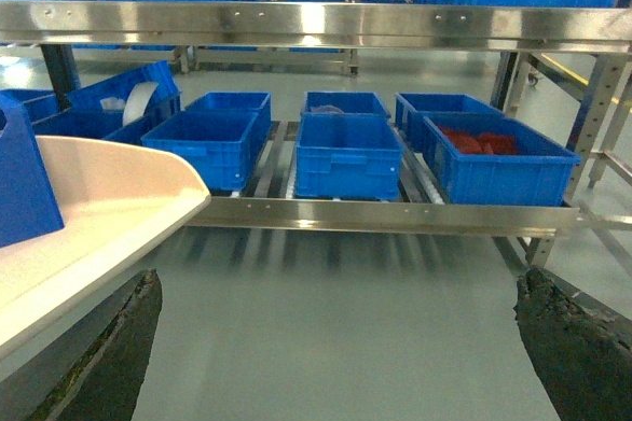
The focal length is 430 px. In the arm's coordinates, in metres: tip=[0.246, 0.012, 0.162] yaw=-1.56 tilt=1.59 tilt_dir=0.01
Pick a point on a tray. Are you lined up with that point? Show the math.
Tray: pixel (83, 211)
Where the gripper would land if it went straight down: below the picture
Offset right in the picture ≈ -0.155 m
Offset up in the picture ≈ 0.170 m
Picture right, in the arm's axes = (cos(yaw), sin(yaw)) = (cos(-1.56), sin(-1.56)) = (0.011, -1.000)
Picture up, in the arm's axes = (-sin(yaw), cos(yaw)) = (1.000, 0.011)
Move = offset right × picture right + offset up × picture up = -0.155 × (0.011, -1.000) + 0.170 × (1.000, 0.011) = (0.168, 0.157) m
New position = tip + move = (0.246, 0.012) + (0.168, 0.157) = (0.414, 0.169) m
Length of the move = √(0.168² + 0.157²) = 0.230 m
Lined up (within 0.02 m)? 0.230 ≥ 0.02, so no
